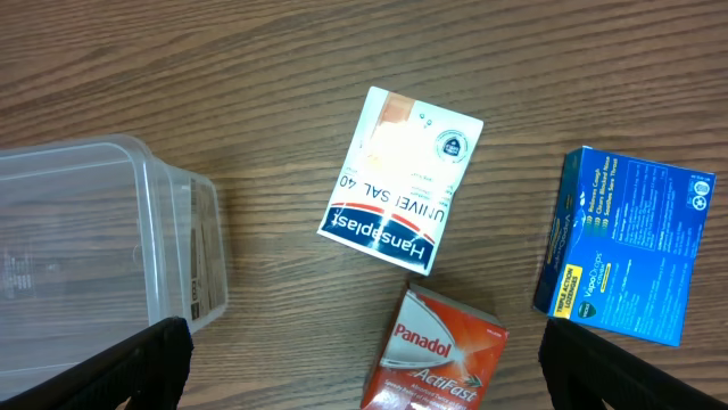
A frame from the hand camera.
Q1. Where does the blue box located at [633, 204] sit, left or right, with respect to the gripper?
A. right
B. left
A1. A.

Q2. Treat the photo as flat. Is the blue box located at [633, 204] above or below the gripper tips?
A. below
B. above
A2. B.

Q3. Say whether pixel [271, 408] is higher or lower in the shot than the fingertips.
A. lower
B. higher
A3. A.

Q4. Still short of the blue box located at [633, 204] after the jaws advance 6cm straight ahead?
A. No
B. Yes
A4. B.

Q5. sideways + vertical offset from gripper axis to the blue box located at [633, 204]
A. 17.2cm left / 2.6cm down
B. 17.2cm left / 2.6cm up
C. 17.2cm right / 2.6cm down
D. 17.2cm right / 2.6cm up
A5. C.

